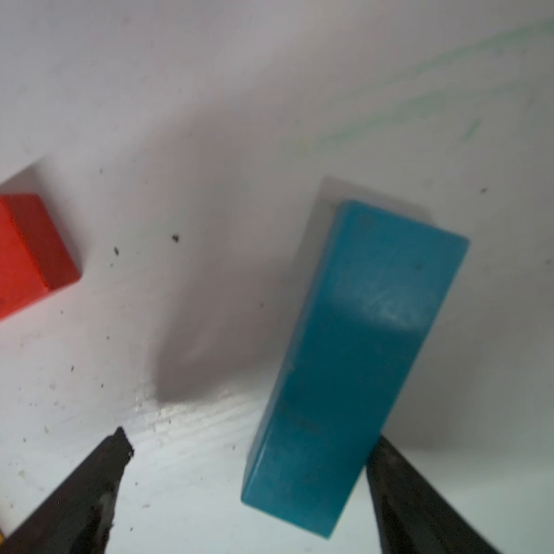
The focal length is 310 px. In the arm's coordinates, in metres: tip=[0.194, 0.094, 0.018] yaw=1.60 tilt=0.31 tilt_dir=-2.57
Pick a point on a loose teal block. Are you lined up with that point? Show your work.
Loose teal block: at (357, 364)
Spot straight below the gripper: (245, 426)
Offset right in the image ≈ 0.031 m
Offset up in the image ≈ 0.031 m
Image right, in the arm's axes = (cos(yaw), sin(yaw)) = (cos(1.60), sin(1.60)) = (-0.029, 1.000)
Image up, in the arm's axes = (-sin(yaw), cos(yaw)) = (-1.000, -0.029)
Move = offset right · image right + offset up · image up = 0.031 · (-0.029, 1.000) + 0.031 · (-1.000, -0.029) = (-0.032, 0.030) m
New position = tip + move = (0.194, 0.094) + (-0.032, 0.030) = (0.162, 0.124) m
Distance to move = √((-0.032)² + 0.030²) = 0.044 m
Lined up (within 0.02 m)? 0.044 ≥ 0.02, so no
